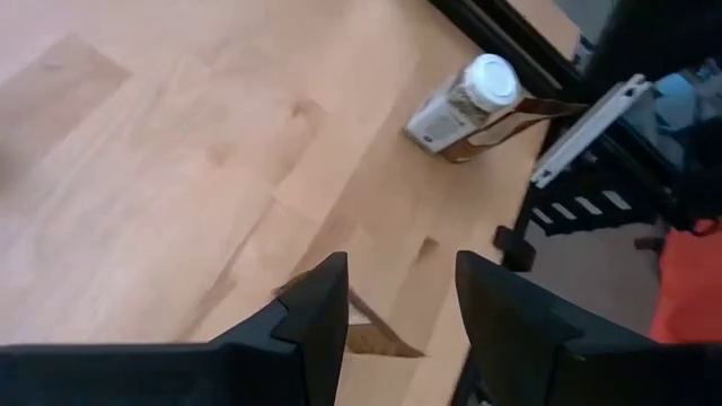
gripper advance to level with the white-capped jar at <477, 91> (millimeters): 200
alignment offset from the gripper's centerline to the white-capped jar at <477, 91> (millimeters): right 77 / up 43
